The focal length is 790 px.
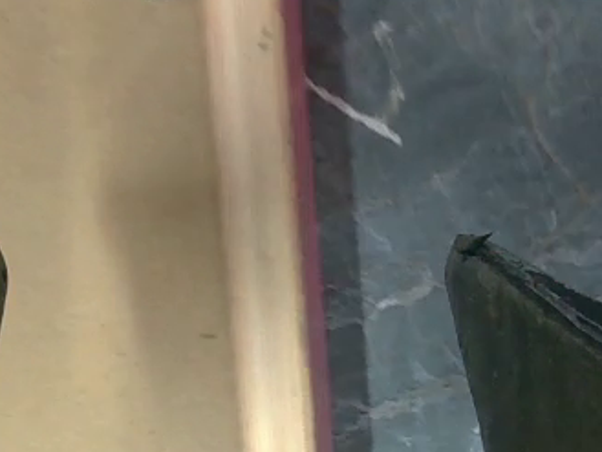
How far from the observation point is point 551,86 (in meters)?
0.16

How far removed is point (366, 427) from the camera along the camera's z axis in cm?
18.1

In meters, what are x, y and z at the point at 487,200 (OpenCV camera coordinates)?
(0.038, -0.006, 0.168)

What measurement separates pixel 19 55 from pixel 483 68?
0.11 metres

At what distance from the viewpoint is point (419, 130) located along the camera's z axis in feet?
0.55

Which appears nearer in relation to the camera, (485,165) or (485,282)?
(485,282)

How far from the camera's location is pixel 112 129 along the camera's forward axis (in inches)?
7.16

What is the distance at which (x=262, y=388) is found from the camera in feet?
0.60

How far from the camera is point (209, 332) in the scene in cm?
18.6

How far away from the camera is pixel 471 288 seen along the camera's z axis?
0.14 metres

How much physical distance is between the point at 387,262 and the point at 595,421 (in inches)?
3.21

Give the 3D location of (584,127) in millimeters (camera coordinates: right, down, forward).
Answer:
(56, -20, 162)

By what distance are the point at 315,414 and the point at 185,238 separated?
4.9 cm

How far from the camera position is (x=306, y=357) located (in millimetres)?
178

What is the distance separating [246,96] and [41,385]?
0.09 metres

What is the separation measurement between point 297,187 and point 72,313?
65mm

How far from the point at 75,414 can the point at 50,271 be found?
0.118 ft

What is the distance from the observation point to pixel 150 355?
189 millimetres

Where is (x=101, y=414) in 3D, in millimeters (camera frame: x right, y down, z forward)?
(-49, 46, 194)

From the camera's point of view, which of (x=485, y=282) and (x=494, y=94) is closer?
(x=485, y=282)
